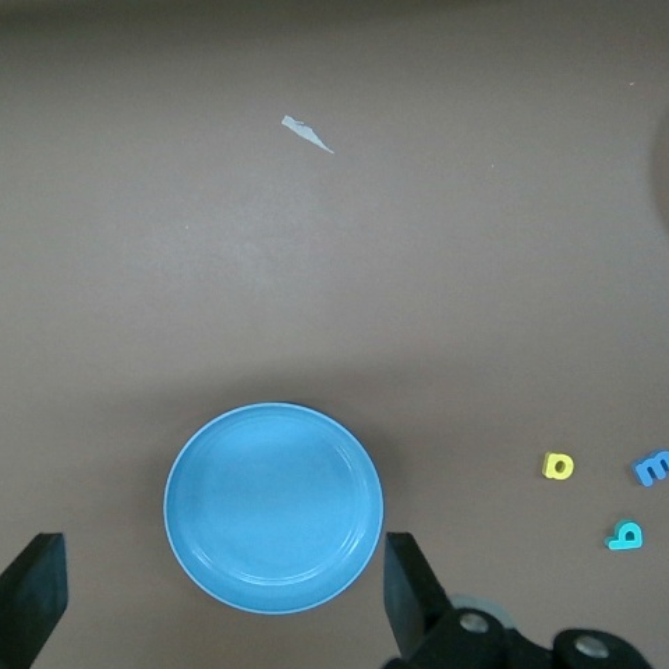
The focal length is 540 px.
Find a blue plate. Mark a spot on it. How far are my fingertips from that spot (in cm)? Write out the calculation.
Where the fingertips would meet: at (226, 544), depth ≈ 16.4 cm
Blue plate: at (273, 498), depth ≈ 50.3 cm
Ahead = object depth - fingertip depth = 50.3 - 16.4 = 33.9 cm
Right of the fingertips ≈ 2.3 cm
Down from the fingertips ≈ 8.5 cm
Distance = sqrt(ahead^2 + right^2 + down^2) = sqrt(33.9^2 + 2.3^2 + 8.5^2) = 35.0 cm
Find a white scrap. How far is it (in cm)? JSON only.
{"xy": [301, 128], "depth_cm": 47.9}
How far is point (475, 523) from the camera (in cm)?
51.0
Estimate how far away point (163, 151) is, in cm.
48.1
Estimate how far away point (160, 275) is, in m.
0.491
